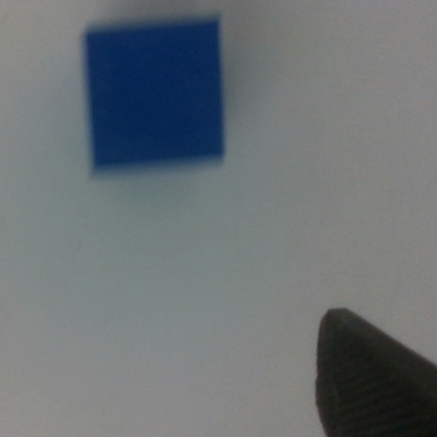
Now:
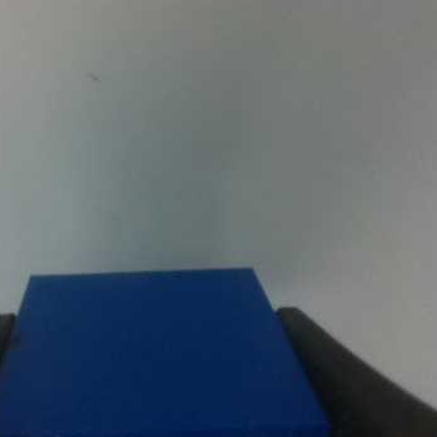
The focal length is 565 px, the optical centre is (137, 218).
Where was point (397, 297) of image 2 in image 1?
[333, 140]
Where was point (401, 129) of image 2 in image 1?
[316, 24]
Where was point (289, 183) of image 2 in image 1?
[249, 63]
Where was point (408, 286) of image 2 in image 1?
[340, 132]
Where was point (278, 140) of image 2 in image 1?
[238, 35]
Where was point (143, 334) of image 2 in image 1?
[155, 89]
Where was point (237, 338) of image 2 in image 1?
[207, 87]
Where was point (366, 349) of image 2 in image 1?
[318, 181]
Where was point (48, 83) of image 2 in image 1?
[94, 7]
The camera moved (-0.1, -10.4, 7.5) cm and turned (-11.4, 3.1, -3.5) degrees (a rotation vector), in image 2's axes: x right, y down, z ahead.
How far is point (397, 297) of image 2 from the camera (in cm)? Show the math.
Same point in image 1: (333, 140)
Lens distortion: small
Corrected for the turn = (333, 140) rotated by (11.4, -3.1, 3.5) degrees = (315, 35)
Parallax in y = 35 − 297 = -262 px
Pixels from centre = 35 − 218 = -183 px
Depth = (focal length × move down − pixels from centre × move ahead) / parallax = (565 × (-10.4) − (-183) × 7.5) / (-262) = (-5876 − (-1372.5)) / (-262) = -4503.5 / (-262) = 17.2 cm
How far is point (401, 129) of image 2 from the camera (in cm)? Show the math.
Same point in image 1: (316, 24)
Lens distortion: small
Corrected for the turn = (316, 24) rotated by (11.4, -3.1, 3.5) degrees = (314, -96)
Parallax in y = -96 − 129 = -225 px
Pixels from centre = -96 − 218 = -314 px
Depth = (focal length × move down − pixels from centre × move ahead) / parallax = (565 × (-10.4) − (-314) × 7.5) / (-225) = (-5876 − (-2355)) / (-225) = -3521 / (-225) = 15.6 cm
